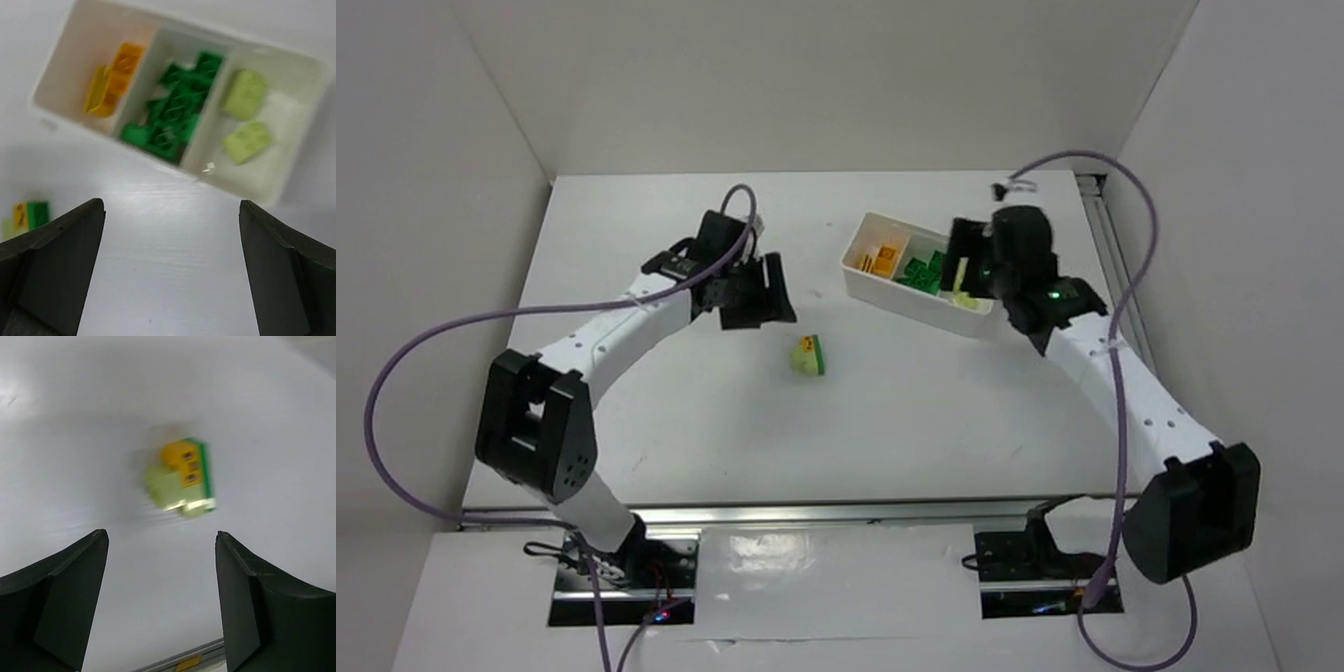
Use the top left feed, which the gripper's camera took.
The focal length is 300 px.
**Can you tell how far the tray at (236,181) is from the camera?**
~338 millimetres

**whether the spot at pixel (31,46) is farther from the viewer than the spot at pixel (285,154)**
yes

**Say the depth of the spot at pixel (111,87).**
~356 millimetres

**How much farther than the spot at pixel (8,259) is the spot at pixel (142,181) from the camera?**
~296 millimetres

